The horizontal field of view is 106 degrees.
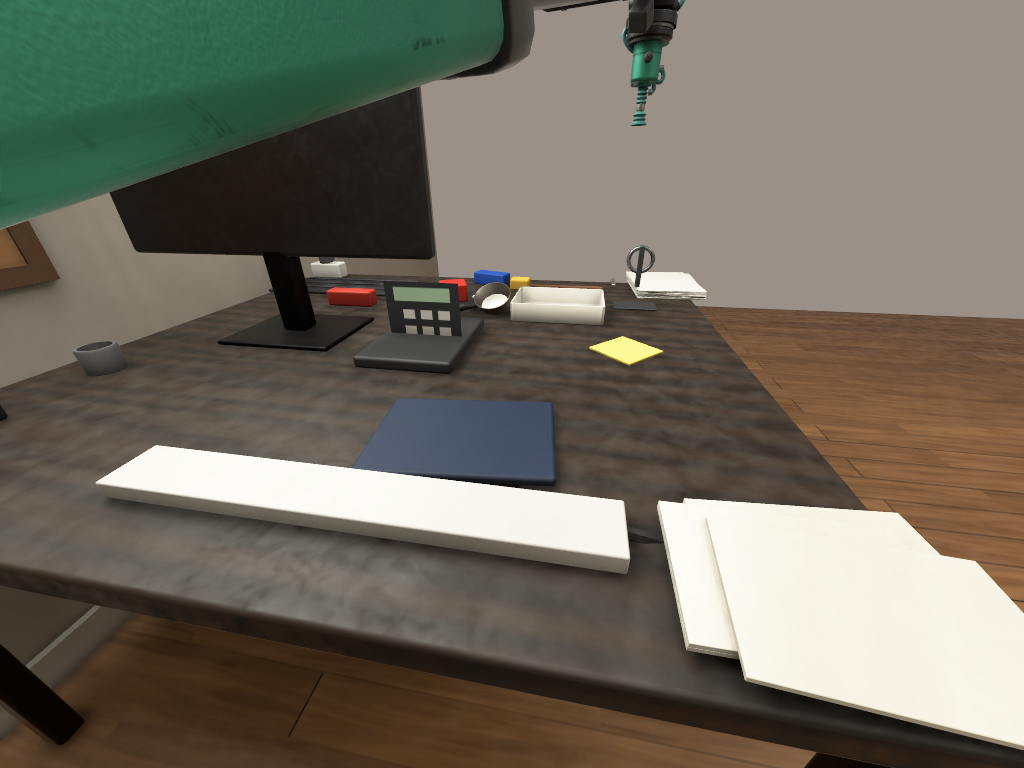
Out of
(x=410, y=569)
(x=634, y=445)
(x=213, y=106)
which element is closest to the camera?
(x=213, y=106)

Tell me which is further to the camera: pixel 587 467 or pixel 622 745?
pixel 622 745

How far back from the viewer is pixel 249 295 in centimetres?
145.4

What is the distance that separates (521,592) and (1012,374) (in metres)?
3.753

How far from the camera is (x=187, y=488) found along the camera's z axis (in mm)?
470

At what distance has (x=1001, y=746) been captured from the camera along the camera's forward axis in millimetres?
272

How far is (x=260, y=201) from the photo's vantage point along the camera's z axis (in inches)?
33.91

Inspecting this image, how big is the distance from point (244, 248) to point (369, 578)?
894 mm

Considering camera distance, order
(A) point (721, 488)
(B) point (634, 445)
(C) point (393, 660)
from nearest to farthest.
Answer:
(C) point (393, 660) < (A) point (721, 488) < (B) point (634, 445)

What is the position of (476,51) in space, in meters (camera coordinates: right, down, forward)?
(-0.007, -0.064, 0.074)

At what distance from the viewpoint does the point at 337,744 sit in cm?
85.7

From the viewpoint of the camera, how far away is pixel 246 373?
2.675 feet

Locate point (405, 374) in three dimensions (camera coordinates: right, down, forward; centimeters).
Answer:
(-22.3, -2.0, 80.4)

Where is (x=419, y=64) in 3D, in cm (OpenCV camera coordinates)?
(-1.4, -5.0, 6.0)

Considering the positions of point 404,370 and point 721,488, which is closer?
point 721,488

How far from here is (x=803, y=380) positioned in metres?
2.371

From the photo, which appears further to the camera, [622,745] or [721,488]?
[622,745]

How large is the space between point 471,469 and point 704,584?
11.45 inches

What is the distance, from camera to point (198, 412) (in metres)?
0.678

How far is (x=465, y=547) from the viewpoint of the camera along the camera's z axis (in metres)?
0.413

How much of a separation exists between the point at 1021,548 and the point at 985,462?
568mm

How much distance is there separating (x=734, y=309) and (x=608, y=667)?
403.0 cm

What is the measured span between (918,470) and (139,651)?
9.242ft
